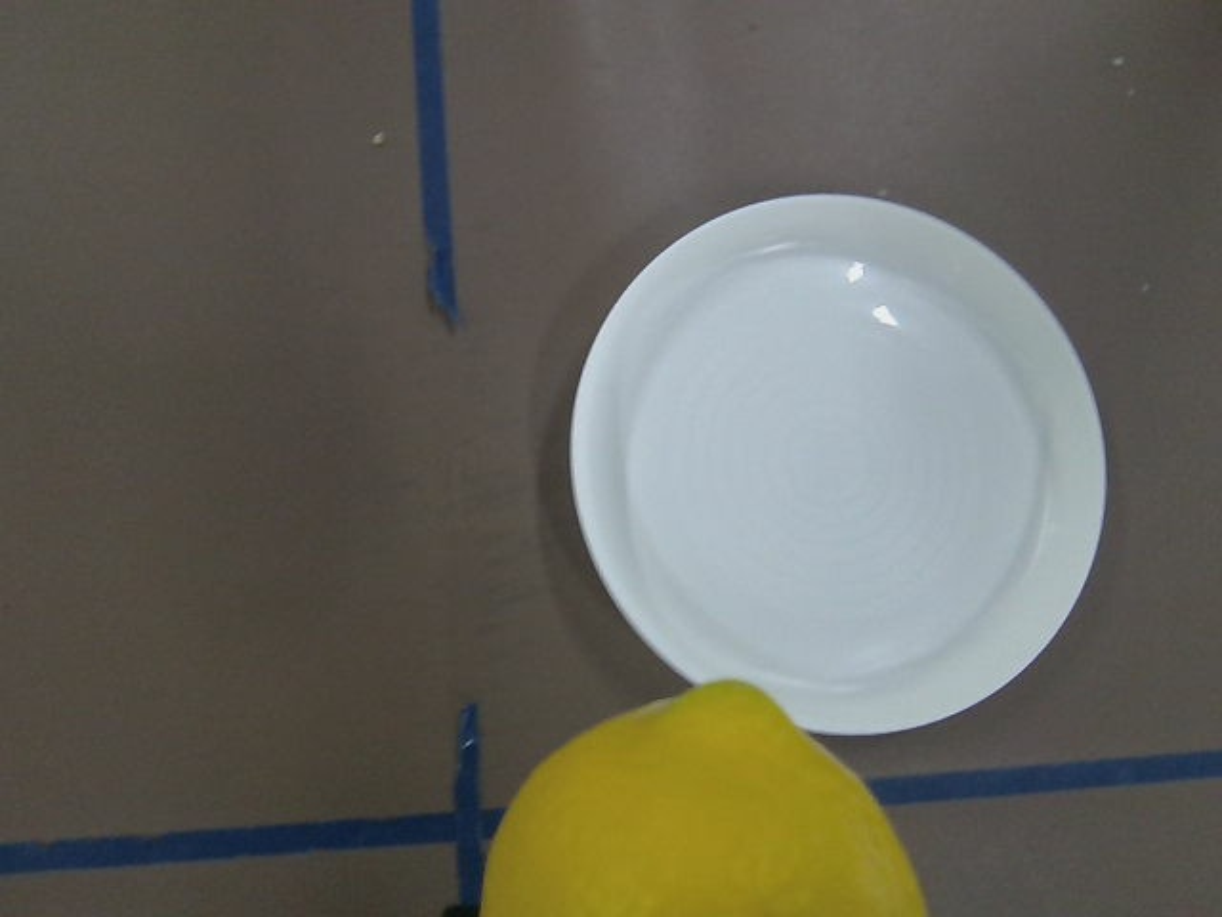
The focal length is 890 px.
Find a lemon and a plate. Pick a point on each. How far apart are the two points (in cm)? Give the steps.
Lemon: pixel (722, 803), depth ≈ 15.6 cm
Plate: pixel (842, 476), depth ≈ 31.5 cm
Offset in the image plane ≈ 8.3 cm
Depth offset = 31.5 - 15.6 = 15.9 cm
Total distance = sqrt(offset in the image plane^2 + depth offset^2) = sqrt(8.3^2 + 15.9^2) = 17.9 cm
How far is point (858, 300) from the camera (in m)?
0.320
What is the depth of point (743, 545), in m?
0.309
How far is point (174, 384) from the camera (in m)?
0.300
